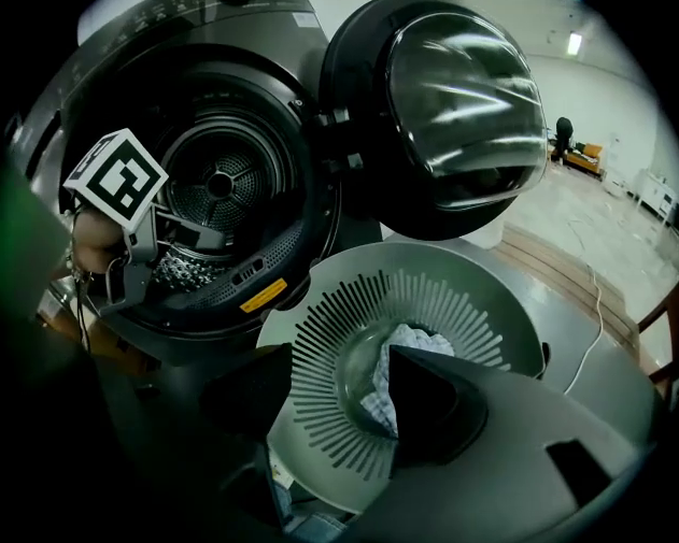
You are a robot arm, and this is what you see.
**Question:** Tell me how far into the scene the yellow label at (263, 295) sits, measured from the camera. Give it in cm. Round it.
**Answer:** 30 centimeters

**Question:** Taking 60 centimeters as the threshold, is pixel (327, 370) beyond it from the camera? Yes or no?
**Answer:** no

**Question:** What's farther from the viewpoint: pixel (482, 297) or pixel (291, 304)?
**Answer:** pixel (291, 304)

